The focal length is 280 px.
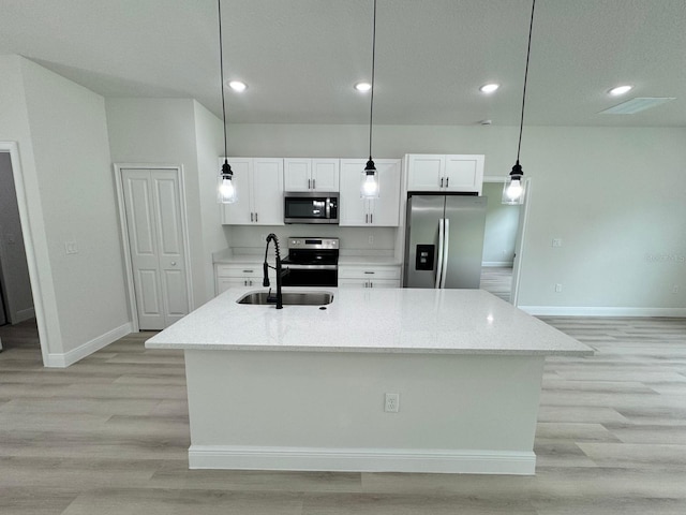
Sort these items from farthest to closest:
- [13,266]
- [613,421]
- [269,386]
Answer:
[13,266] > [613,421] > [269,386]

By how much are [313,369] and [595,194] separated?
480 centimetres

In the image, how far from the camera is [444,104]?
3.11 m

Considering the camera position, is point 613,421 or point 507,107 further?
point 507,107

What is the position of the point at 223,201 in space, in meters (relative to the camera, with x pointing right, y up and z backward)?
(-0.90, 0.42, -2.08)

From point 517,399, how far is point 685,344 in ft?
11.6

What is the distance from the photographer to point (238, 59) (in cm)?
227

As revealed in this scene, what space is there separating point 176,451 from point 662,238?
6.38 metres

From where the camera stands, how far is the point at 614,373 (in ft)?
8.74

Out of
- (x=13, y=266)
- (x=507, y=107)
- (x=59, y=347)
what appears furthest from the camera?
(x=13, y=266)

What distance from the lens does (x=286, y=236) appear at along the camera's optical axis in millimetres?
4090

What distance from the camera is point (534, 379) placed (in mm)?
1554

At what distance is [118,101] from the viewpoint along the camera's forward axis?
3080 millimetres

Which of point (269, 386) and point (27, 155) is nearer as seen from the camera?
point (269, 386)

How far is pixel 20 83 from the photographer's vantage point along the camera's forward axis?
2.32m

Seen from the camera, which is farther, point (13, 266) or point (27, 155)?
point (13, 266)

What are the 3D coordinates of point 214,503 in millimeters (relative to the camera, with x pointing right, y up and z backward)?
(-669, -1284, -1437)

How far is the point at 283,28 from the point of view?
6.23 ft

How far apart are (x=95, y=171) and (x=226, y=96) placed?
1642 millimetres

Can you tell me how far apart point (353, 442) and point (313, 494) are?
32 cm

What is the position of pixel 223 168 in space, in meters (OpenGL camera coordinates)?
(-0.87, 0.64, -1.99)

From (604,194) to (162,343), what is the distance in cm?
553

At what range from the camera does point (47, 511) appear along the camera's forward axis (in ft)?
4.56
